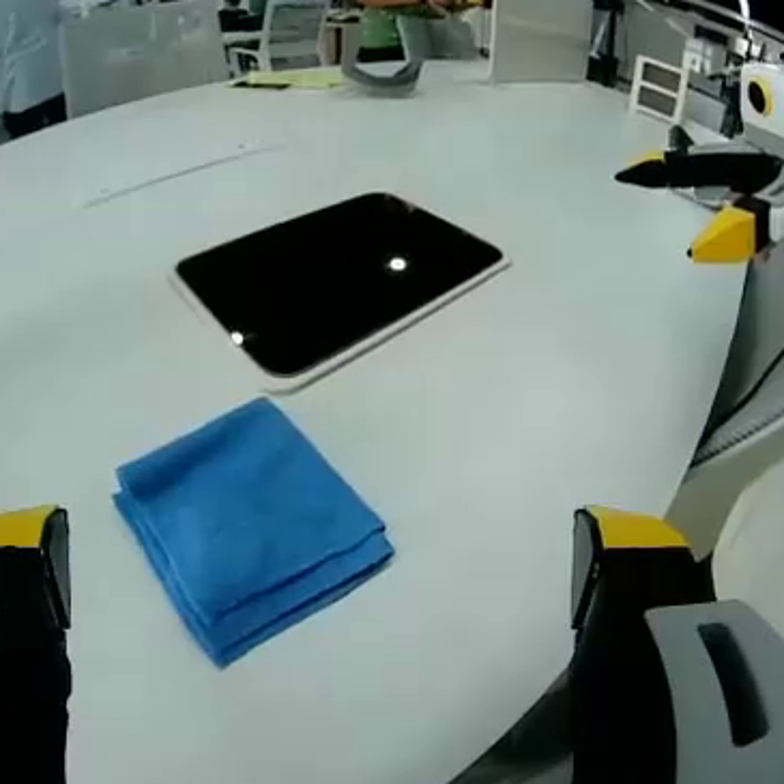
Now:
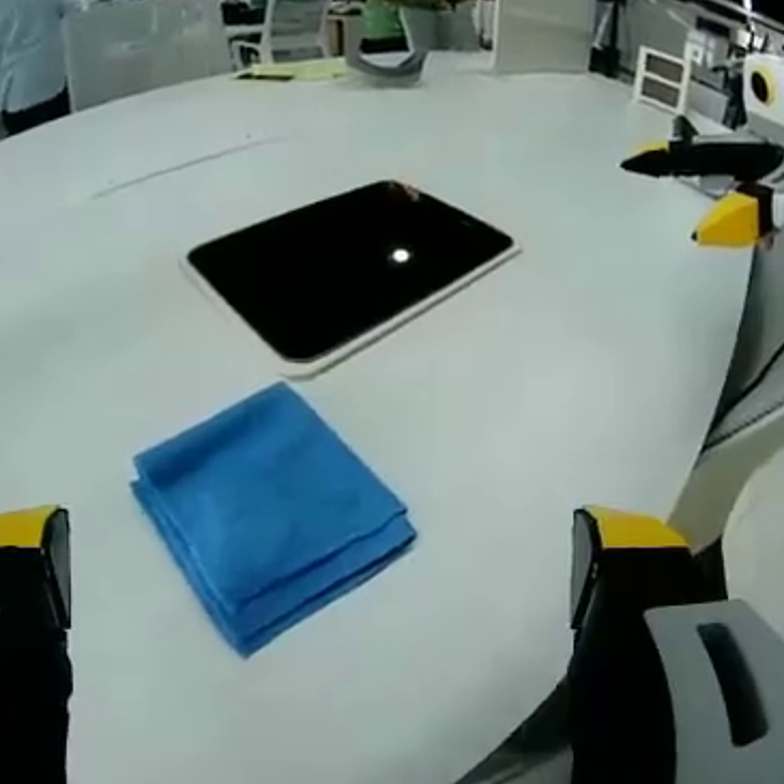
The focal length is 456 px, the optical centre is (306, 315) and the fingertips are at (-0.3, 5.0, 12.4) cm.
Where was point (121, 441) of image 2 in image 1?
[108, 449]
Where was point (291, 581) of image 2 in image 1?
[266, 595]
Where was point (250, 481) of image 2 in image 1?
[230, 495]
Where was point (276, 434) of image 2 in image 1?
[255, 449]
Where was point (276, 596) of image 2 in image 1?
[251, 609]
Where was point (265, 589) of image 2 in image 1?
[241, 602]
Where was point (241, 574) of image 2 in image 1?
[219, 587]
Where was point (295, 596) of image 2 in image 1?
[270, 610]
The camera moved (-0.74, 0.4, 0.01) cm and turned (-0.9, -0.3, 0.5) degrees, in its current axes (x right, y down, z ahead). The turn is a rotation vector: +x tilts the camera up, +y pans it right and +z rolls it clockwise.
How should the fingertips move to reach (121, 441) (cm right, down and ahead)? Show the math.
In image 1: (108, 449)
Lens distortion: too large to triangulate
Depth by eye ~ 22.8 cm
Right of the camera ~ -10.1 cm
Down from the camera ~ 6.9 cm
From the fingertips = (right, down, depth) - fingertips = (-10.1, 6.9, 22.8) - (-0.3, 5.0, 12.4) = (-9.8, 1.9, 10.4) cm
Would the fingertips close on that exact spot? no
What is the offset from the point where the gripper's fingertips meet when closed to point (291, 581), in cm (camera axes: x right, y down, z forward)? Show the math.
In image 1: (266, 595)
Lens distortion: too large to triangulate
Depth by eye ~ 16.1 cm
Right of the camera ~ -0.6 cm
Down from the camera ~ 10.7 cm
From the fingertips = (right, down, depth) - fingertips = (-0.6, 10.7, 16.1) - (-0.3, 5.0, 12.4) = (-0.3, 5.7, 3.7) cm
Would the fingertips close on that exact spot? no
